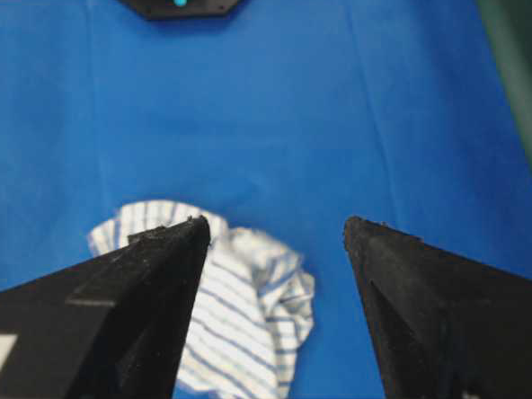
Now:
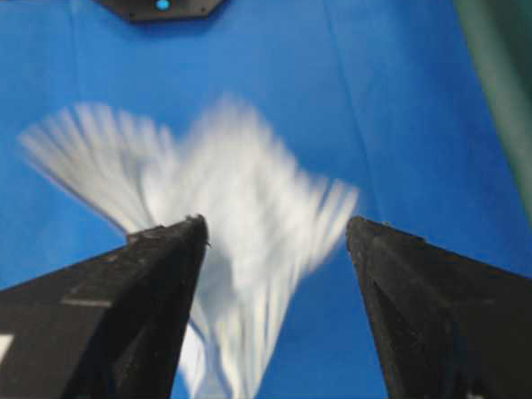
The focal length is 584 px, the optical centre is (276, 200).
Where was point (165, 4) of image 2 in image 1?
[183, 1]
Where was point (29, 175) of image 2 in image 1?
[40, 172]
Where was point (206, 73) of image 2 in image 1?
[222, 72]
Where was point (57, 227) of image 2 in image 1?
[67, 226]
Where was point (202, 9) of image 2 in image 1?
[221, 7]
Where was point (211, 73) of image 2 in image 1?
[228, 72]
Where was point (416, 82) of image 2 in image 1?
[437, 86]
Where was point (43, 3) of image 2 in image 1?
out of view
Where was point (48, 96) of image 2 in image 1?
[62, 92]
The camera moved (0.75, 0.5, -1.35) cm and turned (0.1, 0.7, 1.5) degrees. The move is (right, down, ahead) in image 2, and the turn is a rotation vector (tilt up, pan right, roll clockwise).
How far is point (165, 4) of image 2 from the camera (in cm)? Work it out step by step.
Match in image 1: (183, 1)
Lens distortion: small
With the camera's turn undone = (183, 1) rotated by (-0.1, -0.7, -1.5) degrees = (171, 4)
Disparity in x = 171 − 165 = 6 px, too small to triangulate
Estimated depth ≈ 62.1 cm
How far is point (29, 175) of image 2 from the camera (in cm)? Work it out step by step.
Match in image 1: (40, 172)
Lens distortion: small
With the camera's turn undone = (40, 172) rotated by (-0.1, -0.7, -1.5) degrees = (31, 179)
Disparity in y = 179 − 175 = 4 px, too small to triangulate
Estimated depth ≈ 54.5 cm
